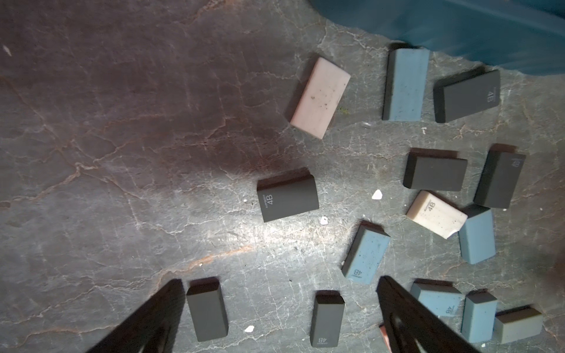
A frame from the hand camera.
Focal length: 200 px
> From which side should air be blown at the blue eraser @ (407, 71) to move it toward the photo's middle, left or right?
right
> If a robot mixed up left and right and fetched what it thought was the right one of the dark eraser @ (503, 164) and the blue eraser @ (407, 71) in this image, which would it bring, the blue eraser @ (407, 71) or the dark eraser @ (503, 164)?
the blue eraser
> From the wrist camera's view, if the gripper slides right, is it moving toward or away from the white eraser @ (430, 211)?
toward
